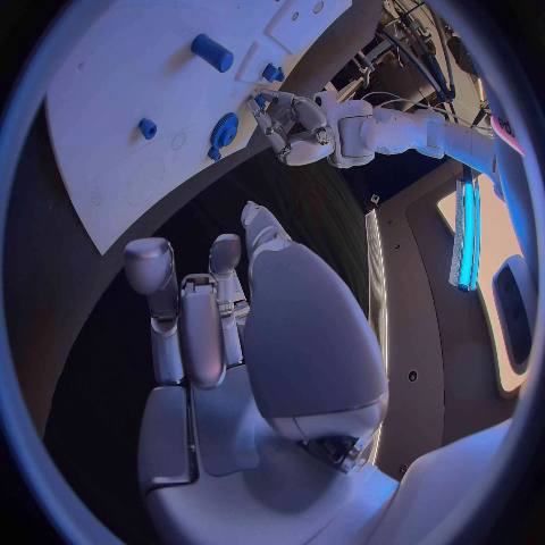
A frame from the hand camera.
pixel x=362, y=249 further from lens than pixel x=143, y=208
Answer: Yes
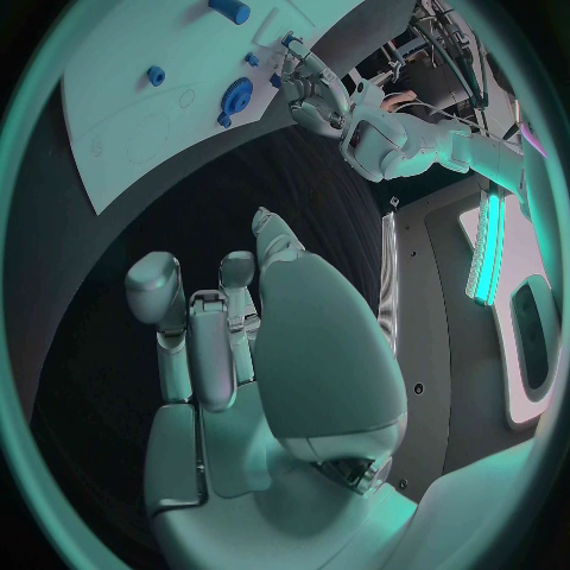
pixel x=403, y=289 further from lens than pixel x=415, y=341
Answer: Yes
